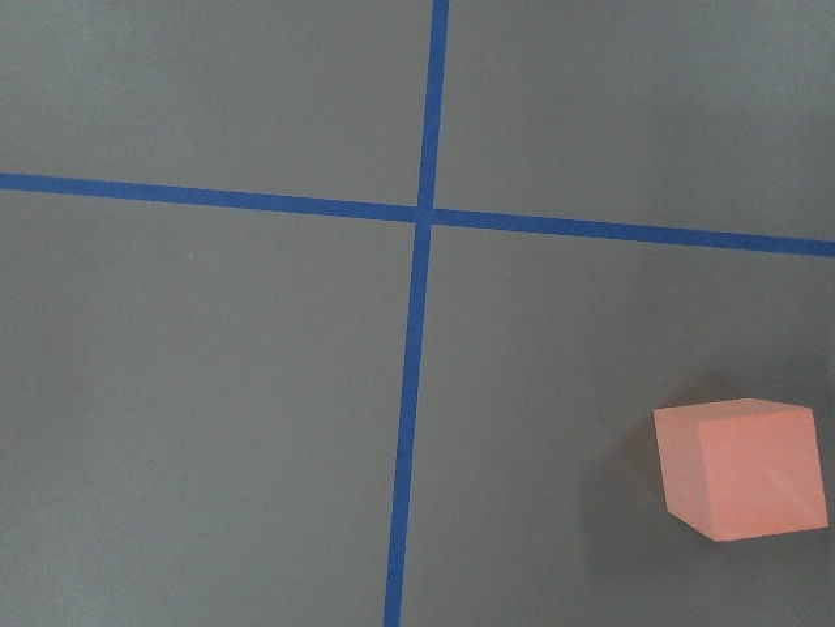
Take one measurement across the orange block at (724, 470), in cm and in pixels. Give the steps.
Real size ≈ 8.4 cm
Endpoints: (661, 479), (819, 458)
Apparent size = √((819 − 661)² + (479 − 458)²) = 159 px
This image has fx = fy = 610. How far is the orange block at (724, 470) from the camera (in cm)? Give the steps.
Distance = focal length × real size / apparent size = 610 × 8.4 / 159 = 32.2 cm
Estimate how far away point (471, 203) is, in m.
0.372
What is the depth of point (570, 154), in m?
0.373
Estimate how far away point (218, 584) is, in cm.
36.3
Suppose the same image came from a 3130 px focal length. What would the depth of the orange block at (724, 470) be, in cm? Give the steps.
Distance = focal length × real size / apparent size = 3130 × 8.4 / 159 = 165.4 cm
